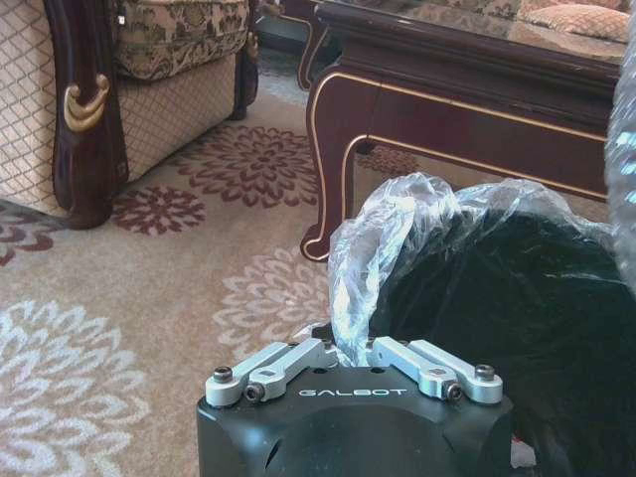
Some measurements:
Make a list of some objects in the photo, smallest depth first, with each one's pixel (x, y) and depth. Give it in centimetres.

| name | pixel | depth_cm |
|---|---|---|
| black trash bin | [505, 276] | 25.9 |
| dark wooden coffee table | [489, 93] | 63.0 |
| beige upholstered sofa | [94, 94] | 73.3 |

